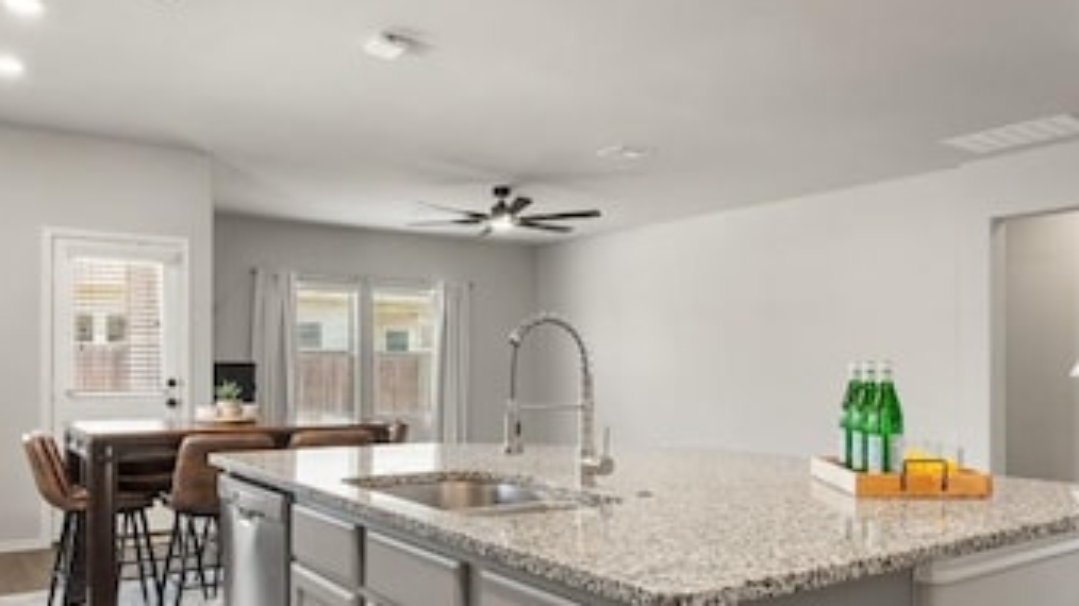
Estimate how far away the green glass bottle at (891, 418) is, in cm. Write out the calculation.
Opposite edges: (890, 368), (894, 472)
Real size ~ 23.1 cm
Apparent size = sqrt((894 - 890)**2 + (472 - 368)**2) = 104 px
Focal length ~ 890 px
Depth = focal length * real size / apparent size = 890 * 23.1 / 104 = 197.7 cm
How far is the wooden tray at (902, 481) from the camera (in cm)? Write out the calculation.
Opposite edges: (813, 478), (992, 479)
Real size ~ 38.6 cm
Apparent size = sqrt((992 - 813)**2 + (479 - 478)**2) = 179 px
Depth = focal length * real size / apparent size = 890 * 38.6 / 179 = 191.9 cm
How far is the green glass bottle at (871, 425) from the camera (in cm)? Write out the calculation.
Opposite edges: (871, 365), (873, 473)
Real size ~ 24.2 cm
Apparent size = sqrt((873 - 871)**2 + (473 - 365)**2) = 108 px
Depth = focal length * real size / apparent size = 890 * 24.2 / 108 = 199.4 cm
